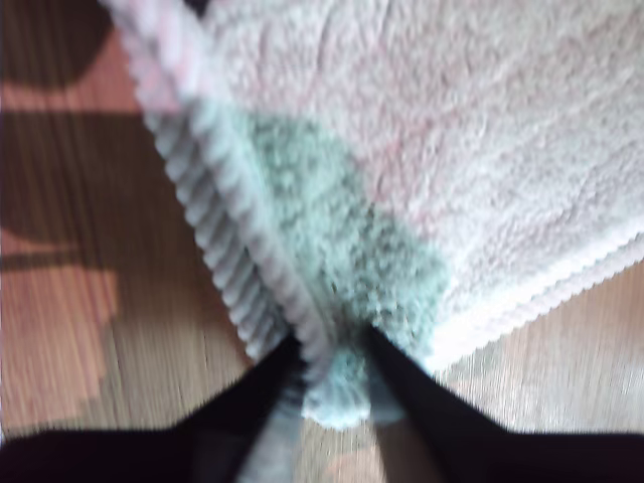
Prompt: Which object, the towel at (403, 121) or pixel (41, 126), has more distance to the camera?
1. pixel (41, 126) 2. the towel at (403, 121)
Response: 2

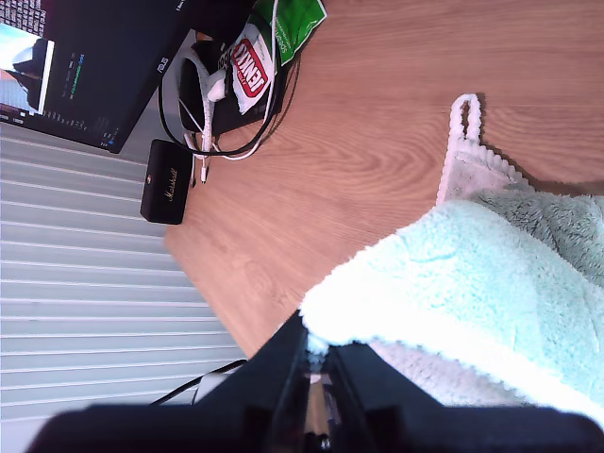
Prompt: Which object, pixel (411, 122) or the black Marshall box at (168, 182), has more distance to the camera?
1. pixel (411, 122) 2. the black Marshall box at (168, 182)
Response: 2

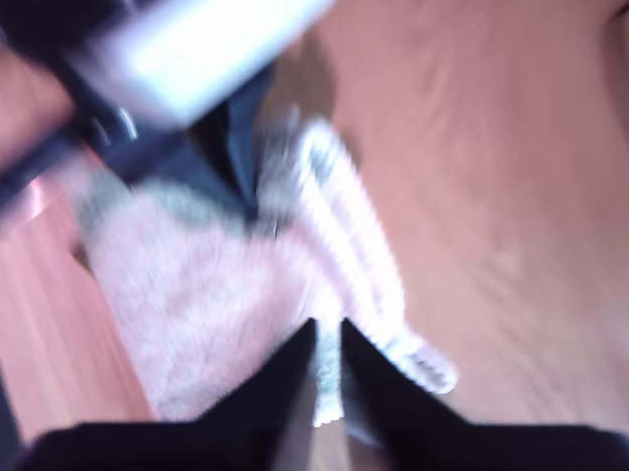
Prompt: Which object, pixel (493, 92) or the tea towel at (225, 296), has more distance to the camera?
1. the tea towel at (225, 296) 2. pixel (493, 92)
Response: 2

